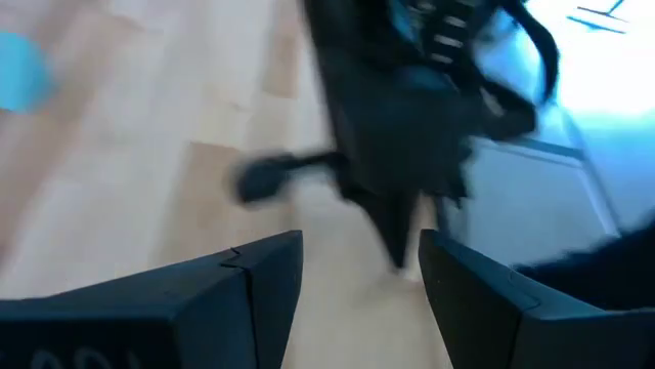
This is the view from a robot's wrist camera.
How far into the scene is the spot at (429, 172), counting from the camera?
14.6 cm.
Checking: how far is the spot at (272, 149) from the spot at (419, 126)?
20.2 cm.
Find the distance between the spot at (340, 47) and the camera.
17.2 cm.
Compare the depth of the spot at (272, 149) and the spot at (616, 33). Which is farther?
The spot at (616, 33).
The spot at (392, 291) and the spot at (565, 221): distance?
153.3 cm.
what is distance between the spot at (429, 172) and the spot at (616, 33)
330.5 cm.
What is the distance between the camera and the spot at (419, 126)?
13.5 cm.
